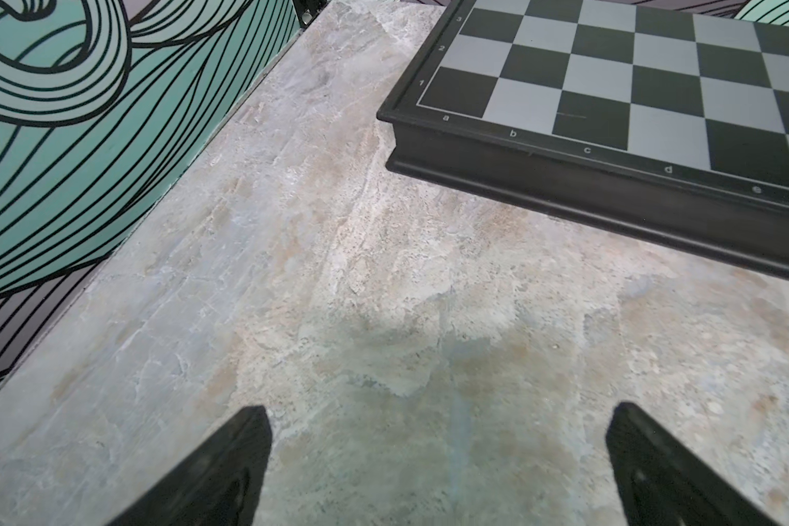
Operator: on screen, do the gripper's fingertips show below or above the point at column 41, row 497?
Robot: above
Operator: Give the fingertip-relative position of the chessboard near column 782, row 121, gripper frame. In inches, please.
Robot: right: 7.6, up: 1.9 and forward: 5.3
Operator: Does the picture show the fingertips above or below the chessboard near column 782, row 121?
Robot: below
